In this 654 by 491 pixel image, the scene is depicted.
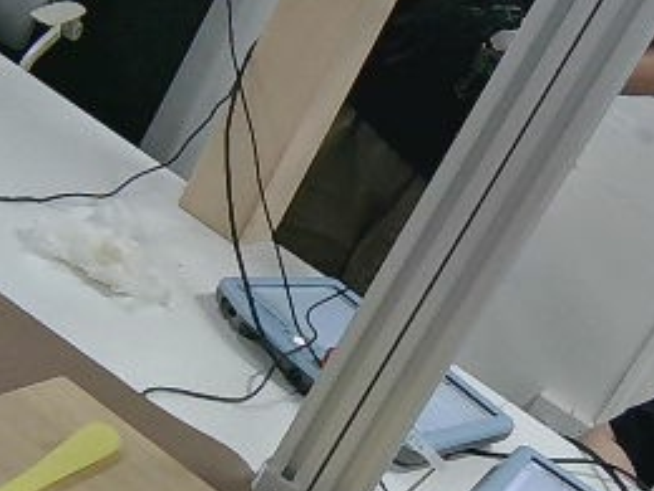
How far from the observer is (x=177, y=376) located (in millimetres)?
1057

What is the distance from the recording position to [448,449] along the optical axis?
1124 millimetres

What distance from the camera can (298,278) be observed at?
1.42 metres

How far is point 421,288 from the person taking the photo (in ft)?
2.16

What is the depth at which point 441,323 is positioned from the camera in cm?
65.8

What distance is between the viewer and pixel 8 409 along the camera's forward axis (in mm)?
657

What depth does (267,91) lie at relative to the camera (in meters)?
1.39

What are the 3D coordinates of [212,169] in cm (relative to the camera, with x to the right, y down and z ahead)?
(-13.4, -8.9, 141.3)

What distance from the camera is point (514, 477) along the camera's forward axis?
1.13m

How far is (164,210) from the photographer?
1.41 meters

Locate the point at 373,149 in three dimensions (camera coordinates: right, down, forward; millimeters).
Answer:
(67, -136, 1669)

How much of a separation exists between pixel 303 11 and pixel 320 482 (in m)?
0.78

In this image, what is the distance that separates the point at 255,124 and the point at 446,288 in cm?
77.4

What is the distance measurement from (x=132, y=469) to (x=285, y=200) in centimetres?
82.7

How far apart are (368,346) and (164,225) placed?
725 millimetres

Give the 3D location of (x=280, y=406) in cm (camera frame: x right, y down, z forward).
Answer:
(-4.3, 15.1, 109.3)

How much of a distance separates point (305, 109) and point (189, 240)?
0.20 meters
